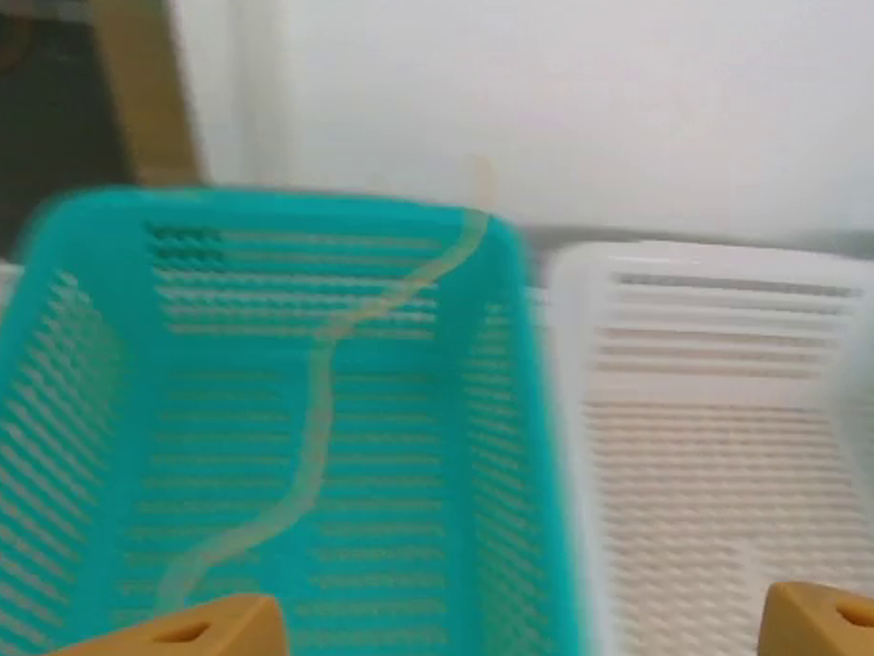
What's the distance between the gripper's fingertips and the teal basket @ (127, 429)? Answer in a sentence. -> The distance separating the teal basket @ (127, 429) from the fingertips is 0.398 meters.
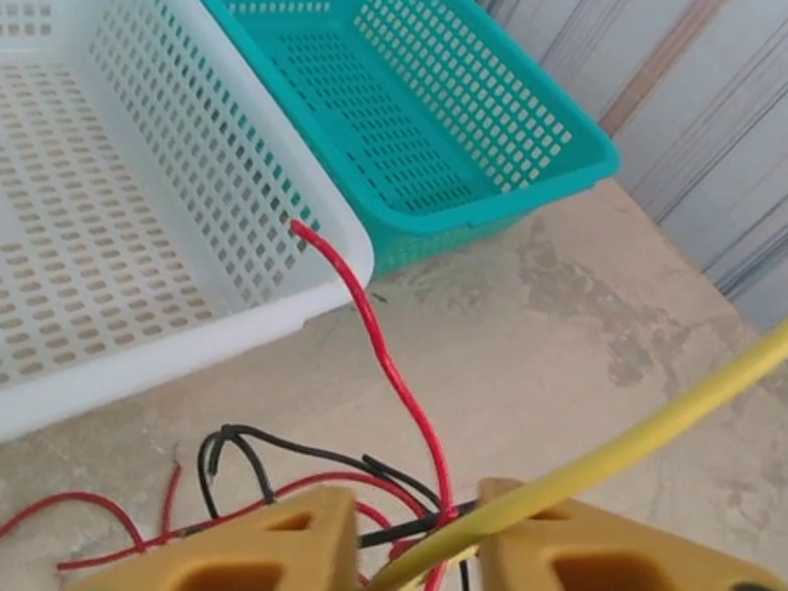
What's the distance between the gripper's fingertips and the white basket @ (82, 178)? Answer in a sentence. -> The distance separating the white basket @ (82, 178) from the fingertips is 0.396 meters.
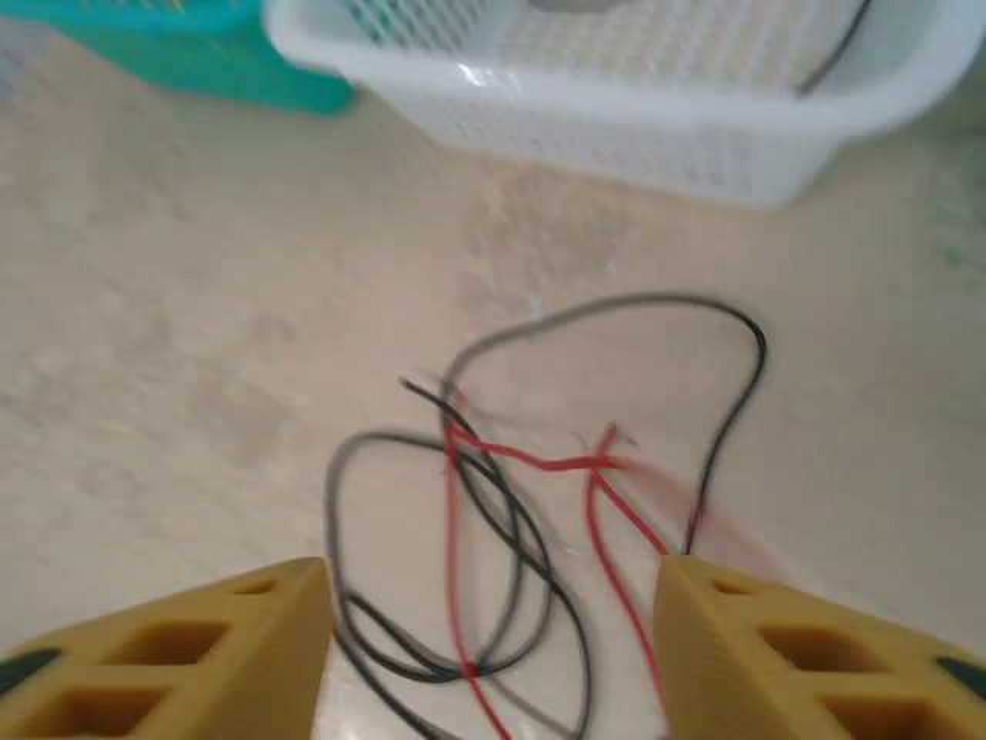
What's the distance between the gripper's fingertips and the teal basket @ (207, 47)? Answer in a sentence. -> The distance separating the teal basket @ (207, 47) from the fingertips is 0.338 meters.
